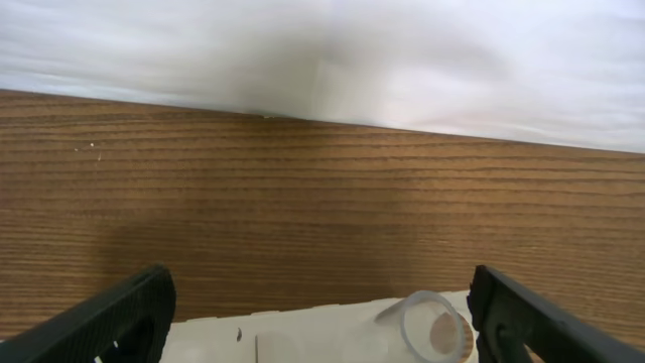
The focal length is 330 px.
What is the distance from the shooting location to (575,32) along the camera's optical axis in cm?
17.3

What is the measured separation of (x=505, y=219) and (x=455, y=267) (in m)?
0.056

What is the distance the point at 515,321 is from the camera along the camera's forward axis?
0.076 m

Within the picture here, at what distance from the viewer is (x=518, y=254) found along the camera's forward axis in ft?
0.739

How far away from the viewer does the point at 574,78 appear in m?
0.201

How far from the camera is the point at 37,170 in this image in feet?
0.704

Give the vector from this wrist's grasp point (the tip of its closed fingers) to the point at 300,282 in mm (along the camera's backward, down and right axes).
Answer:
(-104, 30, -13)

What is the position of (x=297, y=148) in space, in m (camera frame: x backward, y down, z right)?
(-0.241, -0.026, -0.017)

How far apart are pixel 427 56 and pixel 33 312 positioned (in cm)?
26.6

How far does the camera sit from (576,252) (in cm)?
23.1

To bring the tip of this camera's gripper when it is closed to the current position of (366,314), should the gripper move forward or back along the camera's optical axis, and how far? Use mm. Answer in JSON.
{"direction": "forward", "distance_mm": 93}

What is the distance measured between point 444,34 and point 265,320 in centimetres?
18.8

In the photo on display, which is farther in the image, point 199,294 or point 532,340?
point 199,294

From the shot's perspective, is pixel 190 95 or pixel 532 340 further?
pixel 190 95

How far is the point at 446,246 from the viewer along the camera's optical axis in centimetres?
22.2

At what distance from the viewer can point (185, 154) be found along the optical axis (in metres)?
0.230

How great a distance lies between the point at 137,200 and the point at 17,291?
0.256 ft

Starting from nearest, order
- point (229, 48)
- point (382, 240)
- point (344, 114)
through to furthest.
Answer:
point (229, 48) < point (382, 240) < point (344, 114)

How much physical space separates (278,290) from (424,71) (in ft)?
0.531

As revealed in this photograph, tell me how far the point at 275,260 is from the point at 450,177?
0.460 feet

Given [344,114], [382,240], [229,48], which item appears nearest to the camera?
[229,48]

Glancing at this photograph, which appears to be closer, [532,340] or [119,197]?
[532,340]

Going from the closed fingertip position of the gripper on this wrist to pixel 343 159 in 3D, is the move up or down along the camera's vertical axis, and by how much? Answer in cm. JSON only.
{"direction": "up", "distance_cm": 4.9}

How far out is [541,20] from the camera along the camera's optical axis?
16.8 cm

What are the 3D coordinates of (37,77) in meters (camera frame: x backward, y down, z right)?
(-0.223, -0.073, -0.193)

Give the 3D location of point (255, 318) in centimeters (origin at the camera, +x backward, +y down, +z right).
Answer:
(-18.9, 7.7, -3.8)

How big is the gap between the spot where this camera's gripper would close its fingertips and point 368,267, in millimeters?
118
